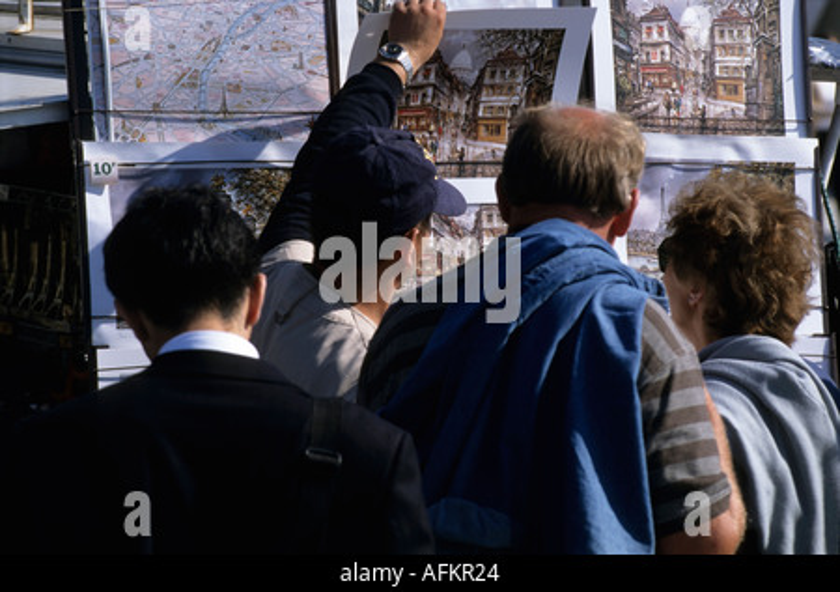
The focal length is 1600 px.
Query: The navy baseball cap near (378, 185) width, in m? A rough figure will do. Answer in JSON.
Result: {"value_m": 0.20}
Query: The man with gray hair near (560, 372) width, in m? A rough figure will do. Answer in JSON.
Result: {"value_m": 0.52}
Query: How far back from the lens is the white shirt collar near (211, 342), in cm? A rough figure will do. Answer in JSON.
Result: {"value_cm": 231}
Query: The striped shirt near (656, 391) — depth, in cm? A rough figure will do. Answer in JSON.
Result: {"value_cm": 245}
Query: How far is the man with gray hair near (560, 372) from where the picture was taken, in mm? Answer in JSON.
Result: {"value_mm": 2467}
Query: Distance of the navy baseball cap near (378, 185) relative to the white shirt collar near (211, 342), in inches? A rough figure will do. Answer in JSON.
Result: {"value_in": 24}
